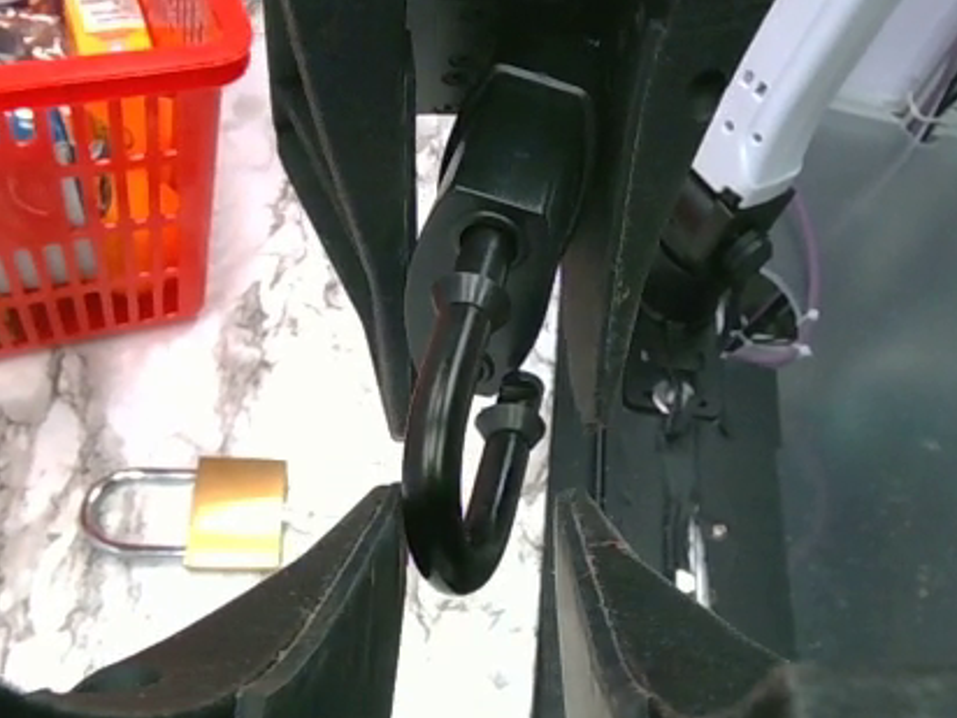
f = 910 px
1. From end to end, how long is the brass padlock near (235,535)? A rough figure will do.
Roughly 0.11 metres.
